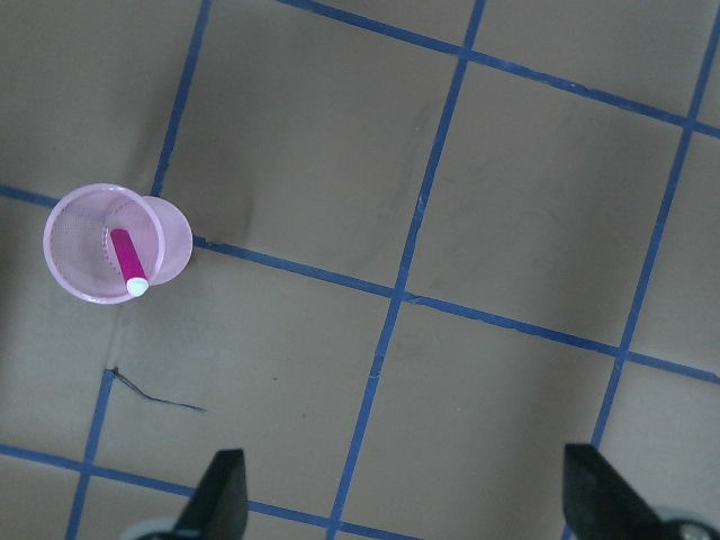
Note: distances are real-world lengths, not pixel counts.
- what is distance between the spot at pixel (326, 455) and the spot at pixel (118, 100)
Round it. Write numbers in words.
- Thirty-nine centimetres.
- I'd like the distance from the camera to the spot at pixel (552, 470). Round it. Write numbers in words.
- Fifty-four centimetres.
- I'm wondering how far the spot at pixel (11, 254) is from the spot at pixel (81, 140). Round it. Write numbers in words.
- Thirteen centimetres.
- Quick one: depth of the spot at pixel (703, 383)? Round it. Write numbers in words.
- Fifty-four centimetres.
